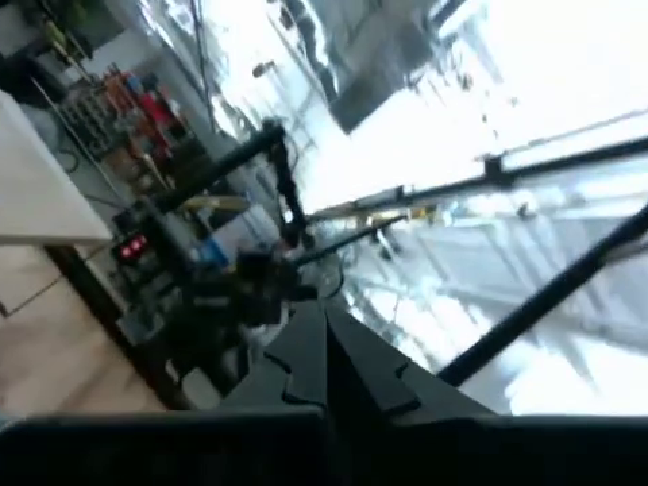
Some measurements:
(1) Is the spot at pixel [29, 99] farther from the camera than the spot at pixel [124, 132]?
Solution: Nope
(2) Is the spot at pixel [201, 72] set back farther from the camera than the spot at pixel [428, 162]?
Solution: Yep
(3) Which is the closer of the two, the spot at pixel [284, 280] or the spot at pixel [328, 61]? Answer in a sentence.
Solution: The spot at pixel [284, 280] is closest.
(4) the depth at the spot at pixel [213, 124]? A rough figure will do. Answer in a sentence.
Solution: The depth is 11 ft.
